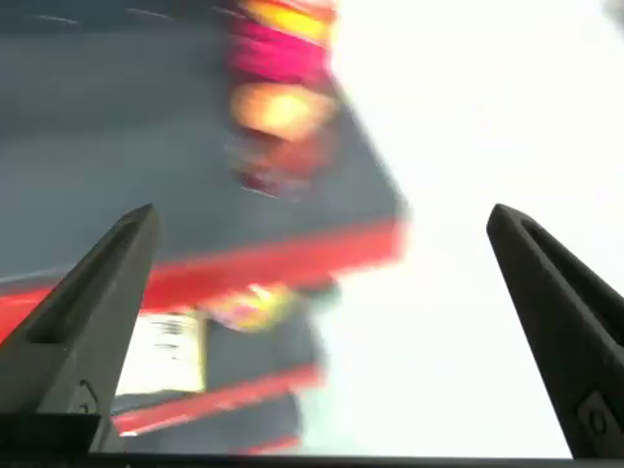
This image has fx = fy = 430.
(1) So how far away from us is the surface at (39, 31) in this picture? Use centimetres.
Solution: Estimated at 41.9 centimeters.
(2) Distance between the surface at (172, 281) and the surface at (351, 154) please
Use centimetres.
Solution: About 19.7 centimeters apart.
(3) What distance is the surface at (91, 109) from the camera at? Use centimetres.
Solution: I'd estimate 37.3 centimeters.
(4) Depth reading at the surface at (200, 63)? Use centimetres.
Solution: The depth is 43.8 centimeters.
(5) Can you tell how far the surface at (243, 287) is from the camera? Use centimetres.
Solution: Its depth is about 32.7 centimeters.
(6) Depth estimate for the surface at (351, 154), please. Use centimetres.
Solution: It's 39.2 centimeters away.
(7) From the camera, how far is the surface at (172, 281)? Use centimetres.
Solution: Roughly 29.5 centimeters from the viewpoint.
